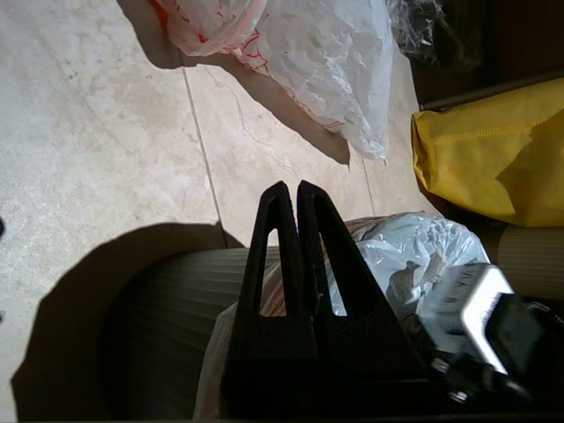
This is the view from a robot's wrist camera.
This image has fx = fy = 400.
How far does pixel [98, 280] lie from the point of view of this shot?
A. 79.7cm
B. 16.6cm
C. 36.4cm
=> C. 36.4cm
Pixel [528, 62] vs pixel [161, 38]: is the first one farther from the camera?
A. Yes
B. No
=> A. Yes
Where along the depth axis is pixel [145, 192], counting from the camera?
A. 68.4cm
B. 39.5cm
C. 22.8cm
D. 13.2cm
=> B. 39.5cm
